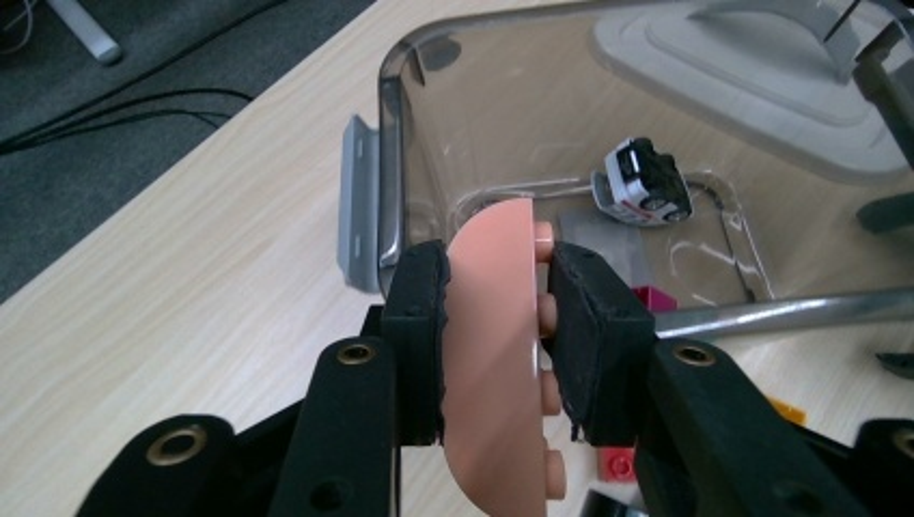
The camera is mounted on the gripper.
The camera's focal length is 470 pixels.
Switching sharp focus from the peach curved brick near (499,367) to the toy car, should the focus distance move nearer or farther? farther
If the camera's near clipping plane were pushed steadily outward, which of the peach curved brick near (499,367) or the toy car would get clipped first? the peach curved brick
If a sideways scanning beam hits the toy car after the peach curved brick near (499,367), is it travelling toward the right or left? right
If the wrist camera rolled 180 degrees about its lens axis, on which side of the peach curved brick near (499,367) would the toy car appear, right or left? left
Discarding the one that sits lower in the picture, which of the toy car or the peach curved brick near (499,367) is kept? the toy car
